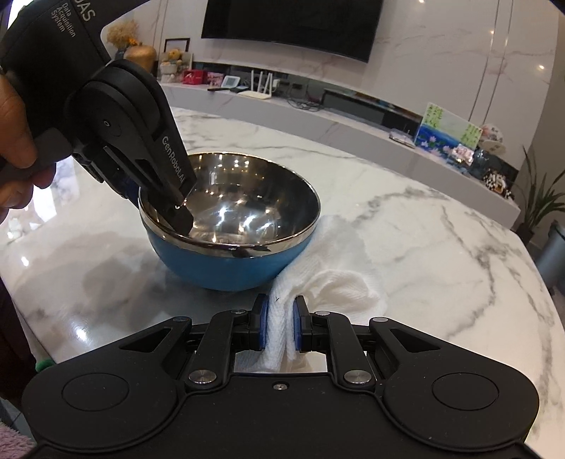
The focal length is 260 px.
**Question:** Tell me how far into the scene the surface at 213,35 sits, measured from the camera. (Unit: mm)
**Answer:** 1418

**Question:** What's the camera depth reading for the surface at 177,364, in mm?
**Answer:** 68

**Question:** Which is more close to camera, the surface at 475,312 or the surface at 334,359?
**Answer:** surface at 334,359

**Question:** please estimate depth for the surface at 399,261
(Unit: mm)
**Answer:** 270

